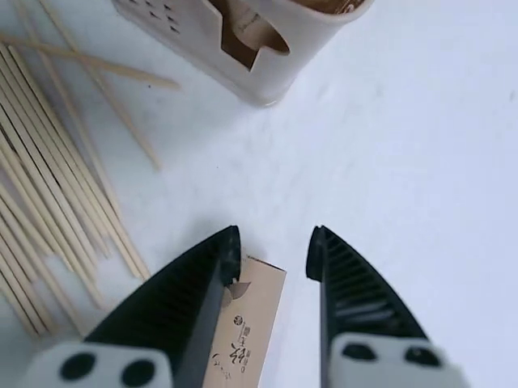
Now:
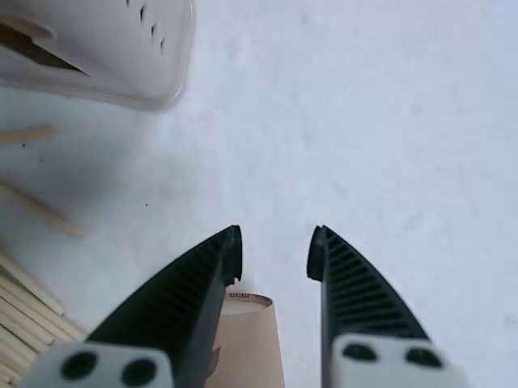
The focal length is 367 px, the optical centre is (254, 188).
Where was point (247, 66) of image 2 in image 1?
[326, 105]
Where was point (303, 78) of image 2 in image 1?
[359, 130]
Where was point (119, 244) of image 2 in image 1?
[184, 186]
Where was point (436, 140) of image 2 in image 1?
[426, 210]
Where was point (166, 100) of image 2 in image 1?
[265, 103]
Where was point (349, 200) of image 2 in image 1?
[354, 225]
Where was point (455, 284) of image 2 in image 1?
hidden
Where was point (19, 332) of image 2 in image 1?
[82, 218]
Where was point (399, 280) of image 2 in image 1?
hidden
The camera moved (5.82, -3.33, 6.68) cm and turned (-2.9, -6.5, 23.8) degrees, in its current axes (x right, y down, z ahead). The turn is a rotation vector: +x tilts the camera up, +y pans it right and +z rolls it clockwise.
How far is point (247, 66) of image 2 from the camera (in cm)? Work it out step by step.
In image 1: (326, 105)
Lens distortion: small
With the camera's turn undone = (326, 105) rotated by (2.9, 6.5, -23.8) degrees = (325, 52)
Parallax in x = 325 − 247 = 78 px
Pixels from centre = 325 − 254 = 71 px
Depth = (focal length × move right − pixels from centre × move ahead) / parallax = (367 × 5.82 − 71 × 6.68) / 78 = (2135.94 − 474.28) / 78 = 1661.66 / 78 = 21.3 cm
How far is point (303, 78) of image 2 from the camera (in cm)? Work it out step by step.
In image 1: (359, 130)
Lens distortion: small
With the camera's turn undone = (359, 130) rotated by (2.9, 6.5, -23.8) degrees = (368, 61)
Parallax in x = 368 − 303 = 65 px
Pixels from centre = 368 − 254 = 114 px
Depth = (focal length × move right − pixels from centre × move ahead) / parallax = (367 × 5.82 − 114 × 6.68) / 65 = (2135.94 − 761.52) / 65 = 1374.42 / 65 = 21.1 cm
